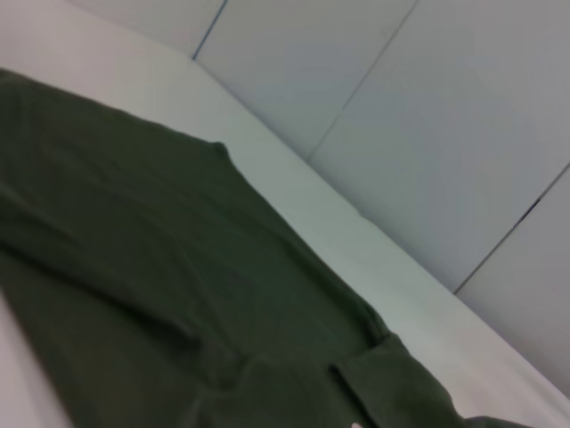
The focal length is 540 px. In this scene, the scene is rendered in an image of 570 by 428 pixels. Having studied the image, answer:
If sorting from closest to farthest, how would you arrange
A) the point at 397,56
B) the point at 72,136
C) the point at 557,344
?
the point at 72,136
the point at 557,344
the point at 397,56

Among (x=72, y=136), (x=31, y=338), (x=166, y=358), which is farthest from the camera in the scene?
(x=72, y=136)

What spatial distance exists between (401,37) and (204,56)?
476 mm

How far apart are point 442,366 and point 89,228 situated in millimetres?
417

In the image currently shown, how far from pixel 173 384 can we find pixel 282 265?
0.873ft

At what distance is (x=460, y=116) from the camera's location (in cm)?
96.9

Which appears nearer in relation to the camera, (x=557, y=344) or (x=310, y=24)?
(x=557, y=344)

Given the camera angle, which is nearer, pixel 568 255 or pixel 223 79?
pixel 568 255

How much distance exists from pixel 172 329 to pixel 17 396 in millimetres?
120

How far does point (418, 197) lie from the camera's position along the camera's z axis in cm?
100.1

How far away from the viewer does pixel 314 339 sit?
0.48 m

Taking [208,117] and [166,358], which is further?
[208,117]

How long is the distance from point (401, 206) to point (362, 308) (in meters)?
0.48

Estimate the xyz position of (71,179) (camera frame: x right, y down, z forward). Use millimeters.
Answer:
(-176, -32, 465)

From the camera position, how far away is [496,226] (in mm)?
927

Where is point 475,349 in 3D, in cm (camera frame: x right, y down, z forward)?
(26.7, 17.9, 74.6)

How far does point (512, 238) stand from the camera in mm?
913

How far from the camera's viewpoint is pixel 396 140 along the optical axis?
1.03 meters

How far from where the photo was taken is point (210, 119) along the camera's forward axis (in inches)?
36.77

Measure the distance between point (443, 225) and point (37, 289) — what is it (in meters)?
0.78

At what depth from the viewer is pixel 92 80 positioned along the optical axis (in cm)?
72.5

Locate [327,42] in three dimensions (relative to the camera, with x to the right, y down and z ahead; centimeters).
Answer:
(9.8, -35.8, 111.4)

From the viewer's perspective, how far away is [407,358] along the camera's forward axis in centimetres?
52.5
